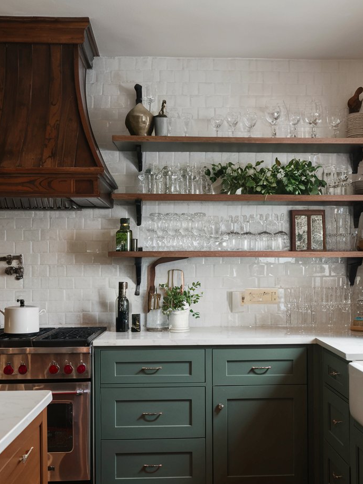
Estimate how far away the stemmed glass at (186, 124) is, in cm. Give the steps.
Edge pixels: (186, 112), (183, 136)
Actual size: about 16.1 cm
Size in the image = sqrt((186 - 183)^2 + (136 - 112)^2) = 24 px
Focal length: about 500 px
Depth = focal length * actual size / size in the image = 500 * 16.1 / 24 = 335.4 cm
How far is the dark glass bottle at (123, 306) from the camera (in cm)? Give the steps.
Edge pixels: (122, 281), (122, 332)
Actual size: about 33.1 cm
Size in the image = 332 - 281 = 51 px
Depth = focal length * actual size / size in the image = 500 * 33.1 / 51 = 324.5 cm
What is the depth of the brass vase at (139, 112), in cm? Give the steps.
Edge pixels: (138, 83), (138, 135)
Actual size: about 34.2 cm
Size in the image = 135 - 83 = 52 px
Depth = focal length * actual size / size in the image = 500 * 34.2 / 52 = 328.8 cm
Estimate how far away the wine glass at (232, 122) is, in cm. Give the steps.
Edge pixels: (238, 112), (231, 134)
Actual size: about 15.6 cm
Size in the image = sqrt((238 - 231)^2 + (134 - 112)^2) = 23 px
Depth = focal length * actual size / size in the image = 500 * 15.6 / 23 = 339.1 cm
